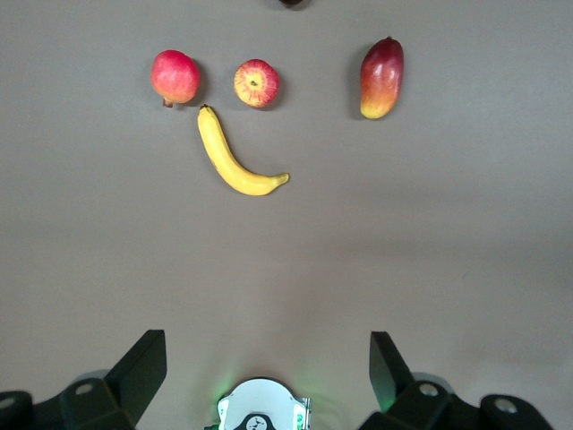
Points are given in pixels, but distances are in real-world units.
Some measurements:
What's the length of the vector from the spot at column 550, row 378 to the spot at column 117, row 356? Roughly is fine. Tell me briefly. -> Straight line: 92 cm.
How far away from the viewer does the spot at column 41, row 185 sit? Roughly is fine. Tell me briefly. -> Depth: 65 cm.
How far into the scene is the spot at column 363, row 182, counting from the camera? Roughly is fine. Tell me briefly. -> Depth: 63 cm.
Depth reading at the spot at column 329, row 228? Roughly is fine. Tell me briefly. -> Approximately 66 cm.
